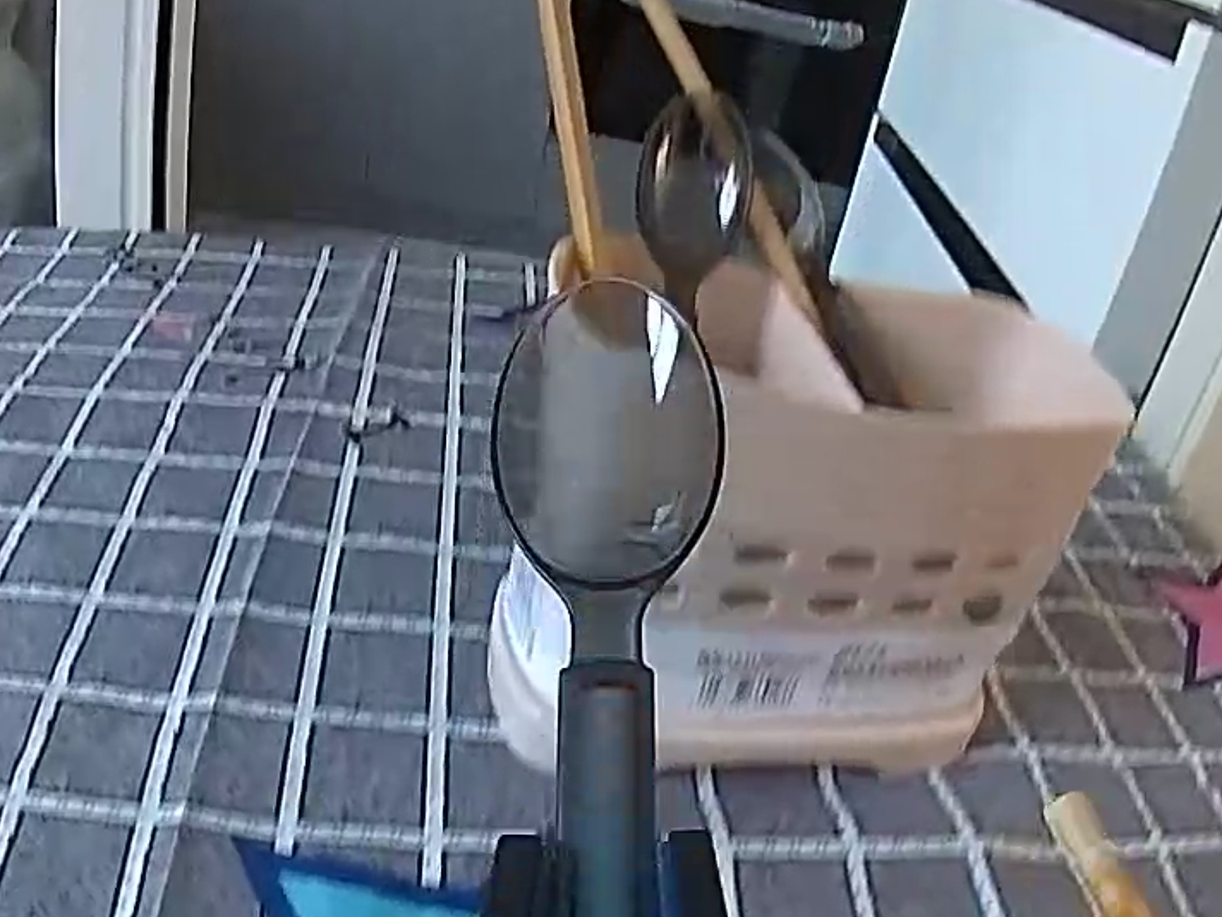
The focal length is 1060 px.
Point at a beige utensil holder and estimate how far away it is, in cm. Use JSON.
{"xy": [848, 600], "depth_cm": 27.3}
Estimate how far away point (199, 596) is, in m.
0.328
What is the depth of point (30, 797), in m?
0.253
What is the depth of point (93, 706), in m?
0.282
